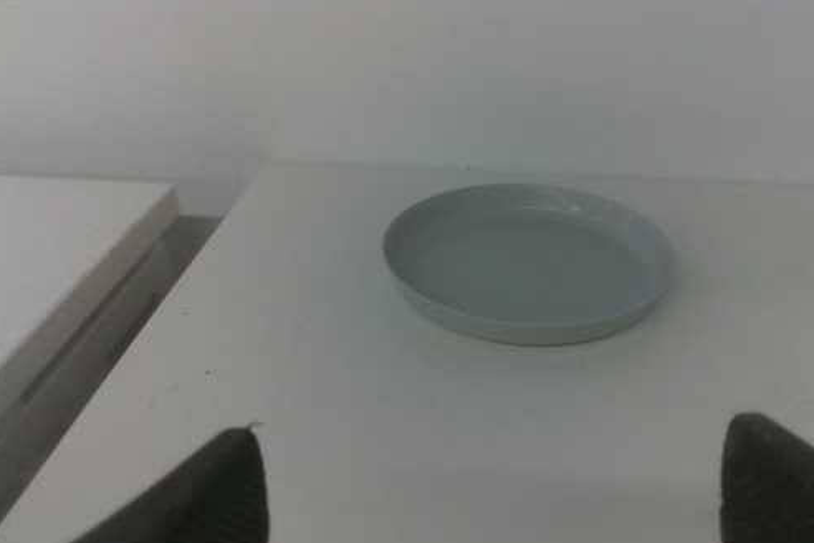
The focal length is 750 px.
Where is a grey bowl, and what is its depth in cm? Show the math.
Pixel: (530, 264)
Edges: (389, 264), (674, 264)
Apparent size = 674 - 389 = 285 px
Physical size: about 17.6 cm
Distance from the camera = focal length * physical size / apparent size = 750 * 17.6 / 285 = 46.3 cm
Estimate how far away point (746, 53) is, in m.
0.56
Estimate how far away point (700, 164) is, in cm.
60.7
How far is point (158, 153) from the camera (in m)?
0.62
